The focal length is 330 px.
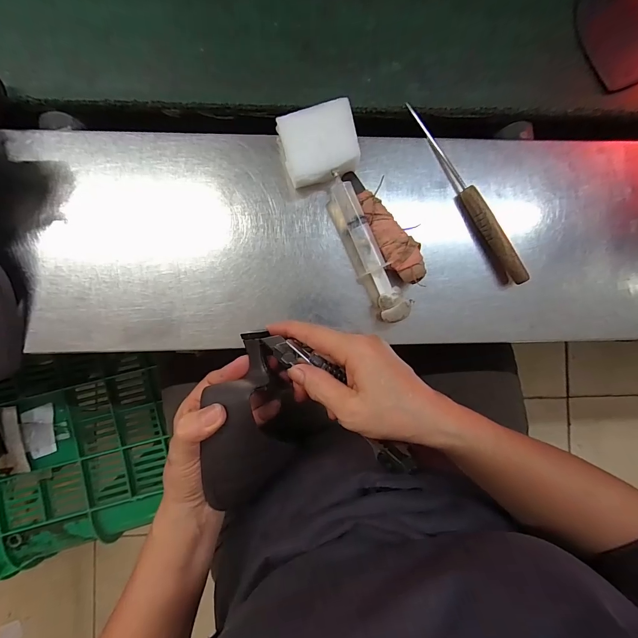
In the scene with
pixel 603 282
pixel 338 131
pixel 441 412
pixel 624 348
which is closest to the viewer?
pixel 441 412

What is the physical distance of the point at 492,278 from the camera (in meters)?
0.318

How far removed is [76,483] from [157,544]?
0.349 meters

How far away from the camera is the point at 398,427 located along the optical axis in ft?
0.753

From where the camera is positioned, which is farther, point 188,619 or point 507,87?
point 507,87

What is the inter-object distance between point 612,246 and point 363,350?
28.6 cm

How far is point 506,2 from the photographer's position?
341 mm

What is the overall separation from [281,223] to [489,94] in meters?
0.264

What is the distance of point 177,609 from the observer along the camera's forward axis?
265mm

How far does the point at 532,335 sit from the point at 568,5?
349 millimetres

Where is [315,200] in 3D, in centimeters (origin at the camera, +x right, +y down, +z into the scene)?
(-0.3, -11.0, 30.3)

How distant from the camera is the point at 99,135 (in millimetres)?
296

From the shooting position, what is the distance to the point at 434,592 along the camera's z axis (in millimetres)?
176

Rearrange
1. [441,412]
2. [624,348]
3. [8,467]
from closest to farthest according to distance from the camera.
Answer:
[441,412] → [8,467] → [624,348]

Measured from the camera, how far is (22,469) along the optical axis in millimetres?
493

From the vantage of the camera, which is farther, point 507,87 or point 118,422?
point 118,422

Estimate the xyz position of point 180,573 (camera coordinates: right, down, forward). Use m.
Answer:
(-0.112, 0.205, 0.264)

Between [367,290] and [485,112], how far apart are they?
0.227 meters

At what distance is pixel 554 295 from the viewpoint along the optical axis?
321mm

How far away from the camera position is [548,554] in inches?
7.29

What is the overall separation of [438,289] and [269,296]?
159mm

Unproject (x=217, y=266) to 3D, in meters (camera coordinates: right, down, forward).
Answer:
(-0.092, -0.047, 0.295)

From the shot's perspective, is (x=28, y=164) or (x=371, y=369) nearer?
(x=371, y=369)
